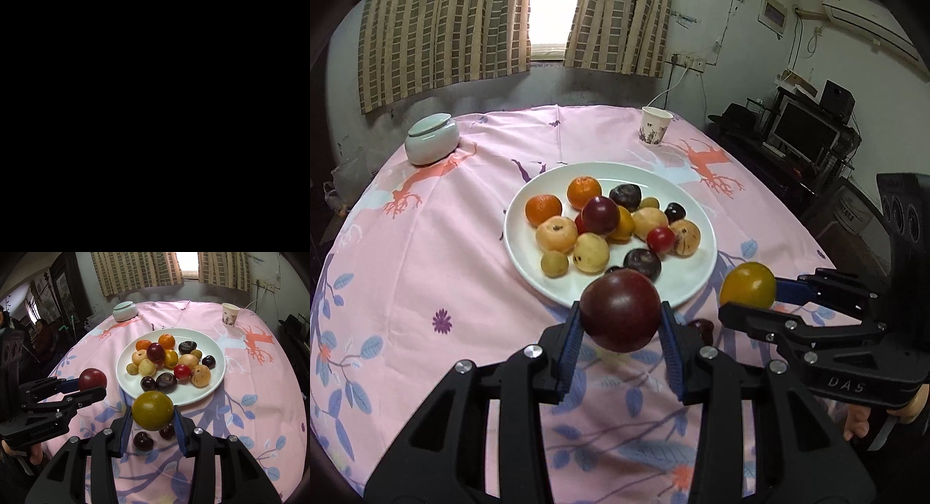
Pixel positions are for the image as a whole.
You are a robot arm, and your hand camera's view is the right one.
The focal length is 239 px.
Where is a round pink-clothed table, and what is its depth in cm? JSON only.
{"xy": [426, 272], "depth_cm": 21.4}
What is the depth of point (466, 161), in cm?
37.6
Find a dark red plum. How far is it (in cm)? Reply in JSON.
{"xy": [620, 309], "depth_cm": 9.8}
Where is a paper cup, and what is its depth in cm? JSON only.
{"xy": [654, 126], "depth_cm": 47.1}
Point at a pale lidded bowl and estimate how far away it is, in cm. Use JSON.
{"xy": [432, 137], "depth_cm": 33.6}
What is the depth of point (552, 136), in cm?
48.0
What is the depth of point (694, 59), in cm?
96.8
